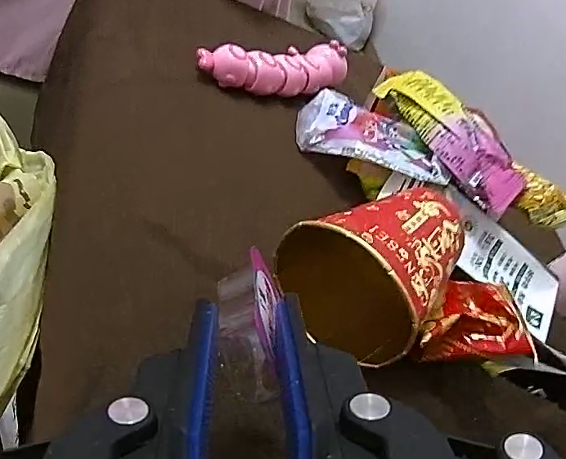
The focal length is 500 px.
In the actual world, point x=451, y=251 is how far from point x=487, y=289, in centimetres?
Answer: 3.3 centimeters
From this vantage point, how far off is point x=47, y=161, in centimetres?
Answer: 22.6 centimeters
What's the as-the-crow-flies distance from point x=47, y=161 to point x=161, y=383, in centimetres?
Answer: 17.7 centimeters
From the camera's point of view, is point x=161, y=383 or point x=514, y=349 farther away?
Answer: Point x=514, y=349
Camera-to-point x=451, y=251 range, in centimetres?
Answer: 23.0 centimeters
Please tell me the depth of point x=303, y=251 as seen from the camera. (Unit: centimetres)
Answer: 21.3 centimeters
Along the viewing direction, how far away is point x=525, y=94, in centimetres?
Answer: 108.8 centimeters
